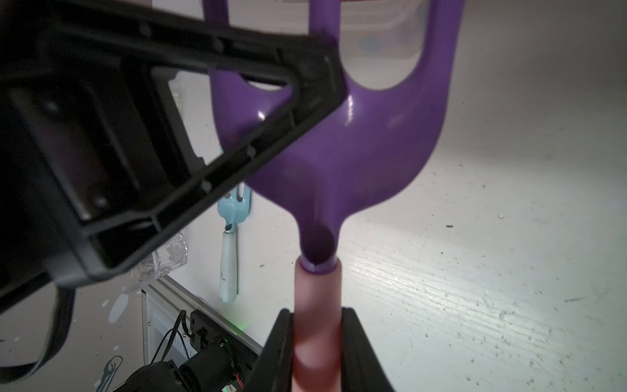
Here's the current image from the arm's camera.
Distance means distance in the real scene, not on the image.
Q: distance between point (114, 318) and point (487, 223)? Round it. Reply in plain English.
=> Somewhere around 0.70 meters.
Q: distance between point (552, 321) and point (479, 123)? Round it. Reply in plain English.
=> Somewhere around 0.15 meters.
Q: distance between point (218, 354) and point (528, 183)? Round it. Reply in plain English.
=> Somewhere around 0.43 meters.
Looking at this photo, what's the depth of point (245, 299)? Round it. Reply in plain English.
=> It's 0.34 meters away.
